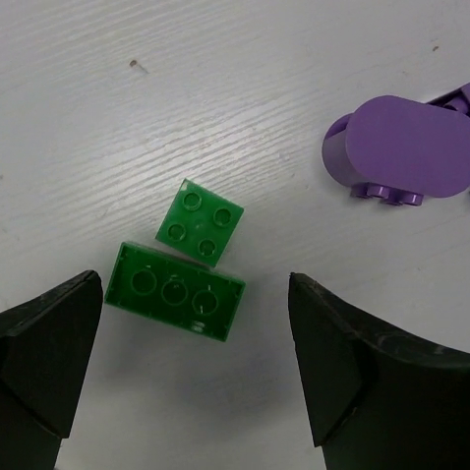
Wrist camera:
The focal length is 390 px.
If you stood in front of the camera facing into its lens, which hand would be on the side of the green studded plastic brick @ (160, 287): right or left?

Right.

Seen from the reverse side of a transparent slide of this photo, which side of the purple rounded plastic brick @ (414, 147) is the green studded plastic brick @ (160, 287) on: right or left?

Right.

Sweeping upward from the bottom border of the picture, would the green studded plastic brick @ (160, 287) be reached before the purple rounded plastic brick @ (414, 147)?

Yes.

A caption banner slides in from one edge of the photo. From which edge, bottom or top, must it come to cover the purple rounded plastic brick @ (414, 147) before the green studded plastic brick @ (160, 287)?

Top.

